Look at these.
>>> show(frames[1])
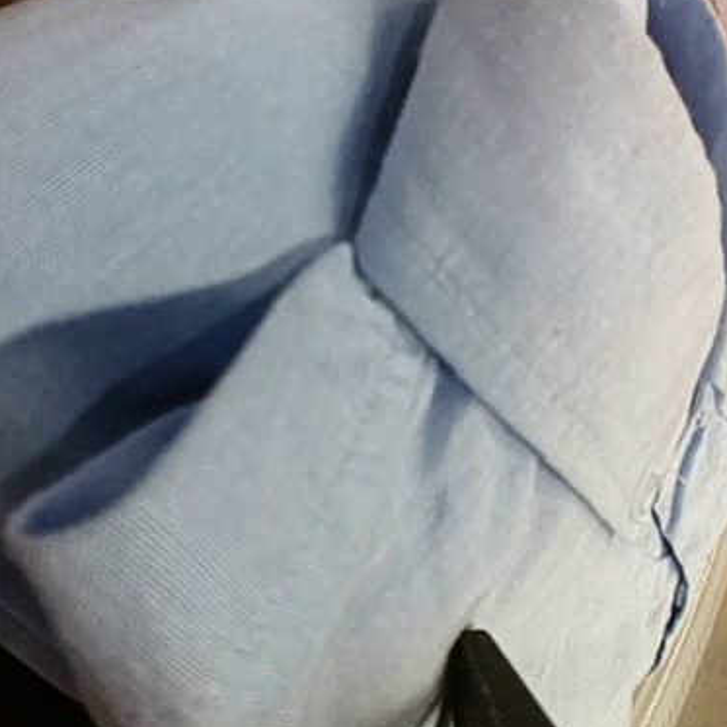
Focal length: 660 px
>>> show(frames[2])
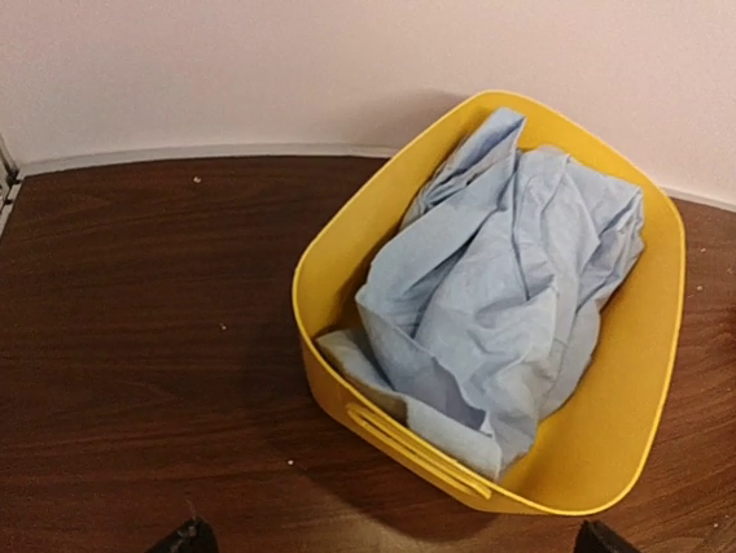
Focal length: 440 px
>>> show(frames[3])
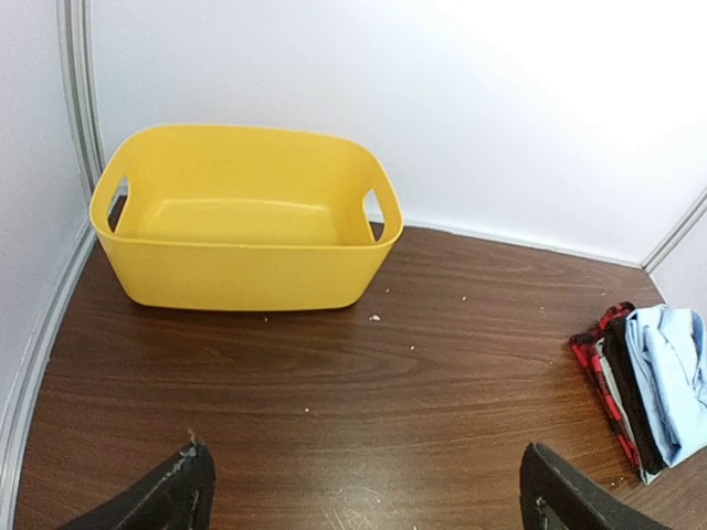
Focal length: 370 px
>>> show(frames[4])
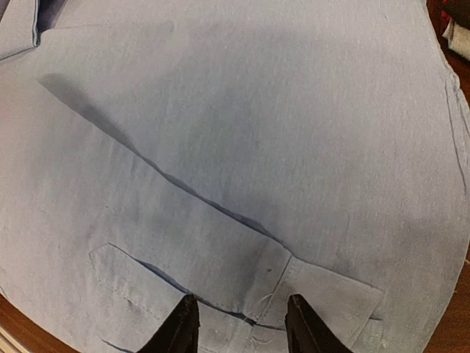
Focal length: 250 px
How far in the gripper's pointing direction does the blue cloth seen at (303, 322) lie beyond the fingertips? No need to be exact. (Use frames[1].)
1 cm.
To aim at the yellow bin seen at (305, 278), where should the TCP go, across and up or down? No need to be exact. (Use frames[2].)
Go 5 cm to the left and 2 cm up.
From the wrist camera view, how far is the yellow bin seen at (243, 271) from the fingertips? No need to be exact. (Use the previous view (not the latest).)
26 cm in a straight line.
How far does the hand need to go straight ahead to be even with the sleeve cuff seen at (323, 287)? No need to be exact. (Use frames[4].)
2 cm from the fingertips.
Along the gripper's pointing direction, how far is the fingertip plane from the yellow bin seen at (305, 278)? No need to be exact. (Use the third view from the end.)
Something like 14 cm.
